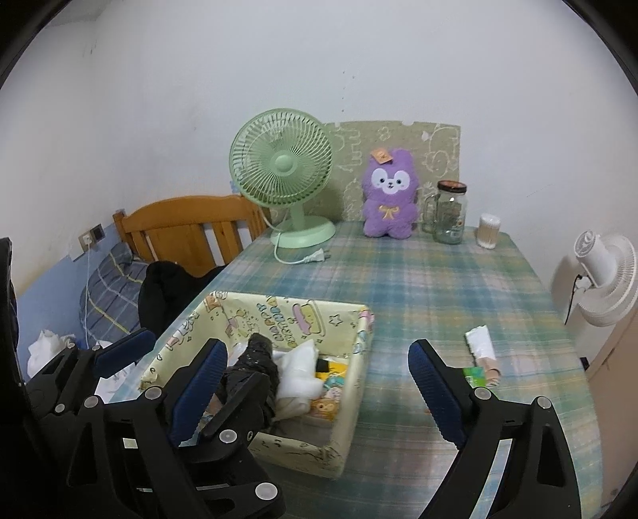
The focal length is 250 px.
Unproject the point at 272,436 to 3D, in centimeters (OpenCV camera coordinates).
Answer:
(-3.1, 11.2, 14.2)

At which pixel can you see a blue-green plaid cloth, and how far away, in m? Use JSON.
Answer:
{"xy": [438, 288], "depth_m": 0.401}

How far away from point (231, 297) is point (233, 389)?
0.134m

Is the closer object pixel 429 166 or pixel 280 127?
pixel 280 127

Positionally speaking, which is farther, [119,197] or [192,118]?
[119,197]

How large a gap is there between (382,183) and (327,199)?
19.4 cm

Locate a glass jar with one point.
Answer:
(448, 211)

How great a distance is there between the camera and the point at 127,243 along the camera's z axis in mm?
1039

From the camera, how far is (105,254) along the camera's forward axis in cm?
95.1

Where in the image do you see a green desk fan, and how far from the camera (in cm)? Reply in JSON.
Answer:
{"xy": [283, 175], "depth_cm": 45.7}

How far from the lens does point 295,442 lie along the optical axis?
137 mm

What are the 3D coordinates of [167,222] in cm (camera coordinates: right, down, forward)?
(-62.6, -21.8, 87.8)

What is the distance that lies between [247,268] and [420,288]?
1.193ft

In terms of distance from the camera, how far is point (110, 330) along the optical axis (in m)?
0.674

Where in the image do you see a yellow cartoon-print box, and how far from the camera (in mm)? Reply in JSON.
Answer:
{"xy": [351, 383], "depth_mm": 173}

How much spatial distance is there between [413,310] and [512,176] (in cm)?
50.6

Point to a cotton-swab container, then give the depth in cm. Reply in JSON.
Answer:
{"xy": [488, 230], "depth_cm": 47.0}

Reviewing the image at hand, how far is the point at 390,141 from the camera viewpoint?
0.543 meters

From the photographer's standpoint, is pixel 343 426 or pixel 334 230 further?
pixel 334 230

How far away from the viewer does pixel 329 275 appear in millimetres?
477

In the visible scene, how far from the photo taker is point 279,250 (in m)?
0.587

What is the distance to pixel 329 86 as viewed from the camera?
0.497 m

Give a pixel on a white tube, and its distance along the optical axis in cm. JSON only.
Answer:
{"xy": [483, 345], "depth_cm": 26.2}
